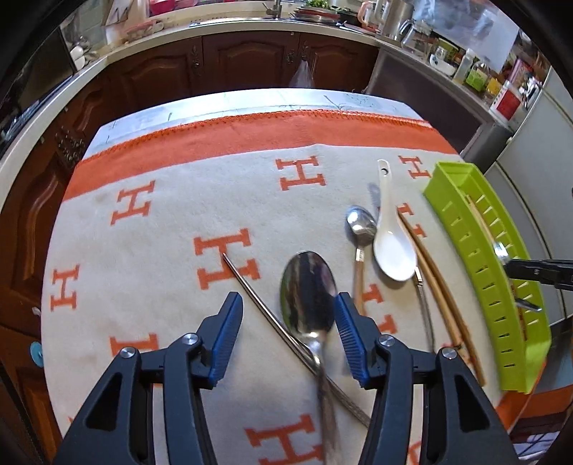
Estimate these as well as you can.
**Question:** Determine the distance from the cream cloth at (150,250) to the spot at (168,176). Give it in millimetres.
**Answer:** 85 mm.

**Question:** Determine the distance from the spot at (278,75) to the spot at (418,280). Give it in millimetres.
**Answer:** 895 mm.

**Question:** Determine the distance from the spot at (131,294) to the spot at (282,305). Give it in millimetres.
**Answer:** 119 mm.

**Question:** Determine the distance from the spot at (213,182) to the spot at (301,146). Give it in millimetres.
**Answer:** 110 mm.

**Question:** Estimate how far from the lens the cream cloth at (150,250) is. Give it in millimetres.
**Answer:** 158 mm.

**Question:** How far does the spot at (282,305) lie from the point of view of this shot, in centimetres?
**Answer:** 14.2 cm.

